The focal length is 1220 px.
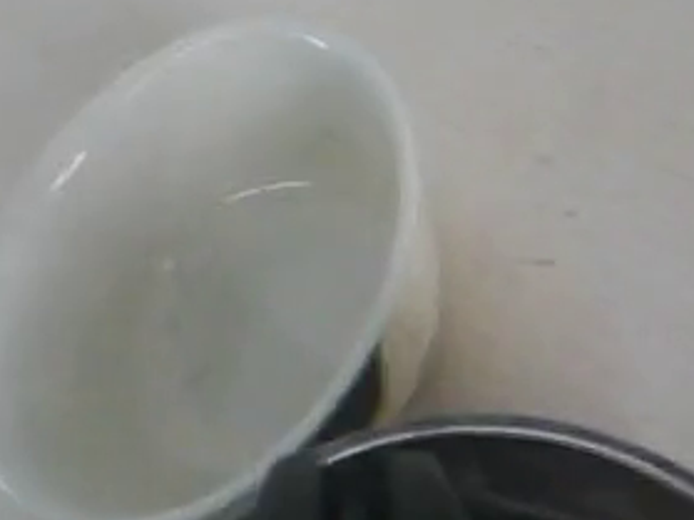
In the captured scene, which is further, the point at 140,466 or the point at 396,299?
the point at 140,466

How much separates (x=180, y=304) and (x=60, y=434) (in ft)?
0.180

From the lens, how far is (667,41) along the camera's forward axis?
0.955 ft

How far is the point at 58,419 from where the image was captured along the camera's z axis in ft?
0.966

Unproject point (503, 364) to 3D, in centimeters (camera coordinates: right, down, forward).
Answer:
(3.5, 2.3, 27.4)

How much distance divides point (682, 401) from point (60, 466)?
0.451 ft

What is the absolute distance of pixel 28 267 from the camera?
0.305 meters

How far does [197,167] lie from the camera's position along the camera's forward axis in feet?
1.051

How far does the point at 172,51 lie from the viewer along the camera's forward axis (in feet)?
1.003

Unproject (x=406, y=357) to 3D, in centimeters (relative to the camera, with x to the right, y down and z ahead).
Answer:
(1.3, 2.1, 26.1)

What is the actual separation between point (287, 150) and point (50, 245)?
6.4cm

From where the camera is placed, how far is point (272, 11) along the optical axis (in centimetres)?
37.7

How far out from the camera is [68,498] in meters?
0.267

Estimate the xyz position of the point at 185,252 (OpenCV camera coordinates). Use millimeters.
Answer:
(-44, -2, 331)

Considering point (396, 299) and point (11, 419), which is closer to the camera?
point (396, 299)

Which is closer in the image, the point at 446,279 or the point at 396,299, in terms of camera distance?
the point at 396,299

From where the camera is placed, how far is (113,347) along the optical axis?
0.320 meters

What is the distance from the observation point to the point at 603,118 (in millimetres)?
291

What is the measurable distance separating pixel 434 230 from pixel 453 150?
0.023 meters

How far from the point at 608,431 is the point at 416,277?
5.0cm

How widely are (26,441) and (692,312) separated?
150 millimetres
